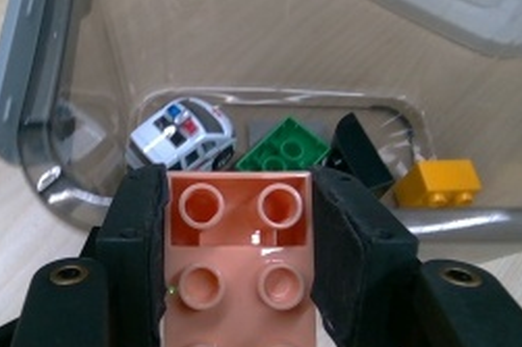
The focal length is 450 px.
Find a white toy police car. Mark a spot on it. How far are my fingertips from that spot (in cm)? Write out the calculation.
Where the fingertips would meet: pixel (235, 210), depth ~ 11.4 cm
White toy police car: pixel (184, 140), depth ~ 24.2 cm
Ahead = object depth - fingertip depth = 24.2 - 11.4 = 12.8 cm
Right of the fingertips ~ -1.7 cm
Down from the fingertips ~ -2.9 cm
Straight-line distance = sqrt(ahead**2 + right**2 + down**2) = sqrt(12.8**2 + (-1.7)**2 + (-2.9)**2) = 13.2 cm
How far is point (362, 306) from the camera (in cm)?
7.7
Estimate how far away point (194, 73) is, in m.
0.313
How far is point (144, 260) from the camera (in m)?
0.076
